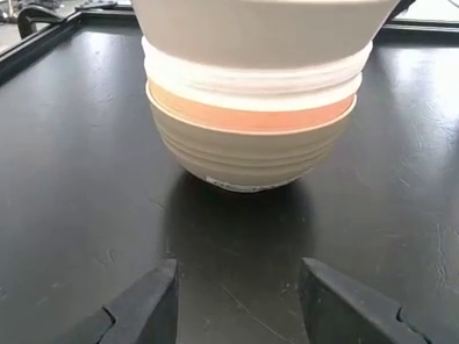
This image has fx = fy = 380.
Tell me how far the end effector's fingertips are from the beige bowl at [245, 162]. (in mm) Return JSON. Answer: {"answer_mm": 144}
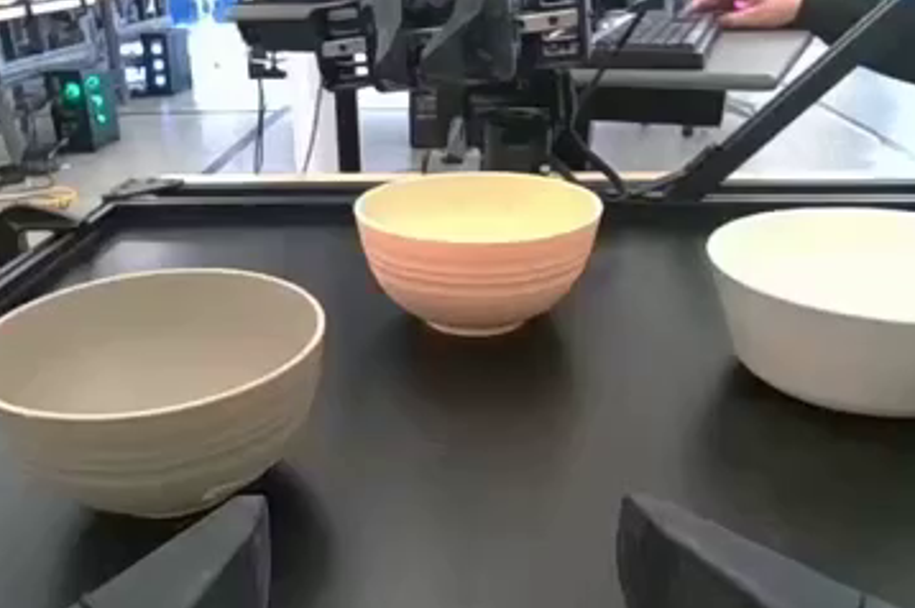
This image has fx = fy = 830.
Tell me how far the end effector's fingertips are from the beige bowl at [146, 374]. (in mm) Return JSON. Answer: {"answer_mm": 337}
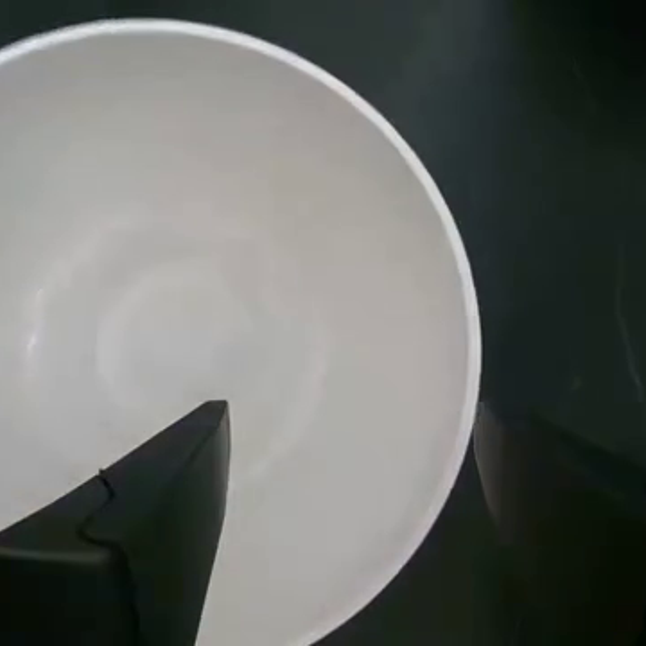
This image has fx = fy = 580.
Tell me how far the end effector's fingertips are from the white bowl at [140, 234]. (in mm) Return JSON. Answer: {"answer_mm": 128}
